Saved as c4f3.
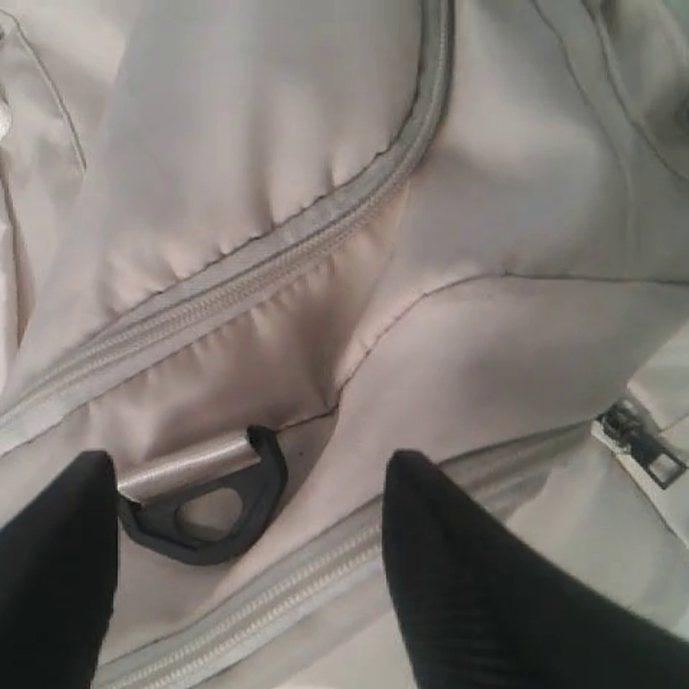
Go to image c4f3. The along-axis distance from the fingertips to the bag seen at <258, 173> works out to 88mm.
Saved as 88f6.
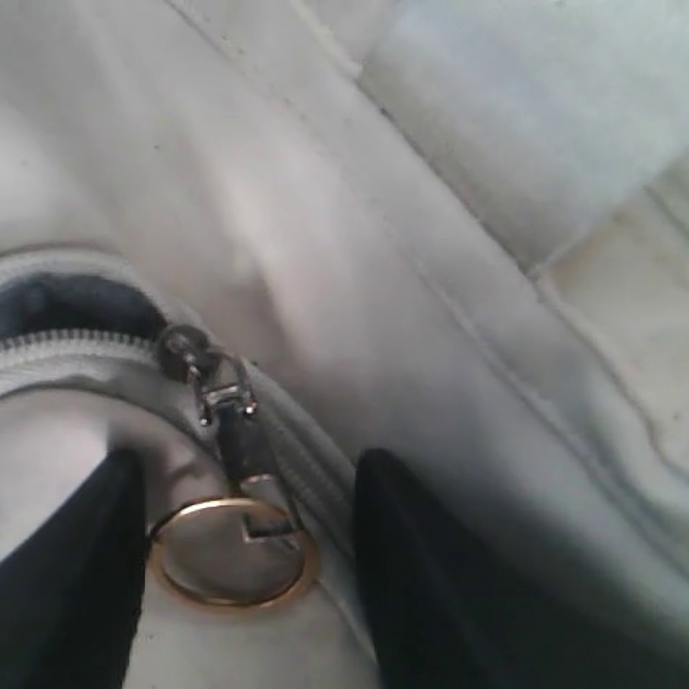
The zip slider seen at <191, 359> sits 27mm from the gripper's fingertips.
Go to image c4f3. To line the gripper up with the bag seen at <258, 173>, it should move 3mm to the right and 41mm up.
